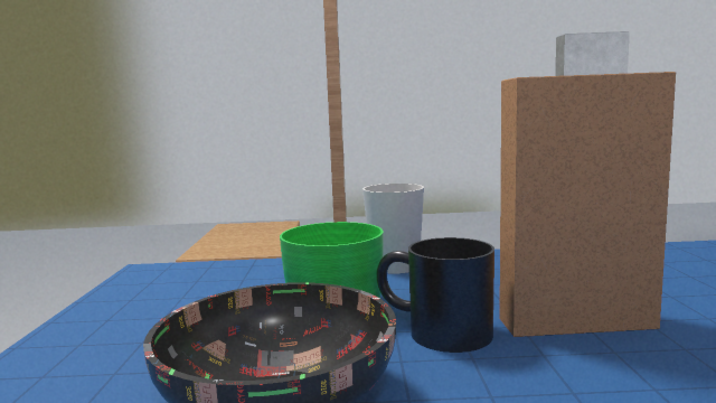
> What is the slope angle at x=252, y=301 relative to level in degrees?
81°
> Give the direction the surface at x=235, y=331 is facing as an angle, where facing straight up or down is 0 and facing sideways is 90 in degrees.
54°
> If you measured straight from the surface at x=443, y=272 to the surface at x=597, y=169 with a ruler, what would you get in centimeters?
15.0 cm
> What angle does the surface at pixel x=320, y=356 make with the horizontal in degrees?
32°
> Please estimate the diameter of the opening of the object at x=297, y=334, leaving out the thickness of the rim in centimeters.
15.4 cm
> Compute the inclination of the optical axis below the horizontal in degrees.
10°
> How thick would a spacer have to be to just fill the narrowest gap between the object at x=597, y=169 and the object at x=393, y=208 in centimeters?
15.8 cm
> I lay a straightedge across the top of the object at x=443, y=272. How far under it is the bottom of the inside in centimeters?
7.5 cm
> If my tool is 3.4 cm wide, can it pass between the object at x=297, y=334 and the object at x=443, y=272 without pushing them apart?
yes
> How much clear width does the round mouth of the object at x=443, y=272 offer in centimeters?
6.7 cm
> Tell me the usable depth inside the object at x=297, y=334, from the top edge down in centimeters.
5.4 cm
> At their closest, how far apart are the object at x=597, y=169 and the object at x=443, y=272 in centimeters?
1.4 cm
